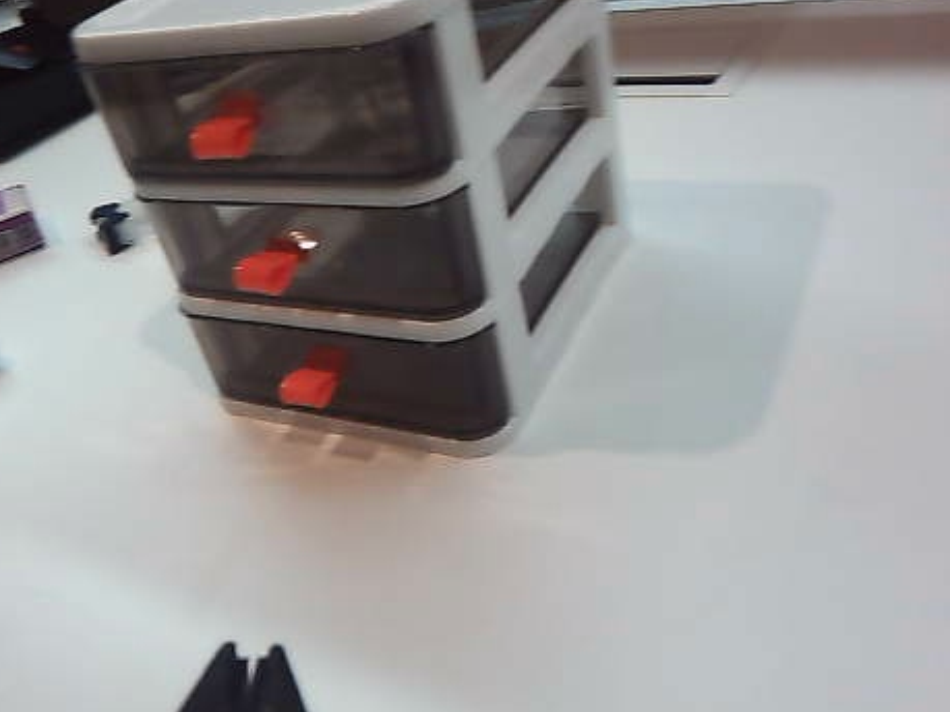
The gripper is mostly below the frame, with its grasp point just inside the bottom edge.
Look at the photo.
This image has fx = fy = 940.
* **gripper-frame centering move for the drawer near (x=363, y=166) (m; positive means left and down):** [-0.011, 0.024]
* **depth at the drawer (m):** 0.275
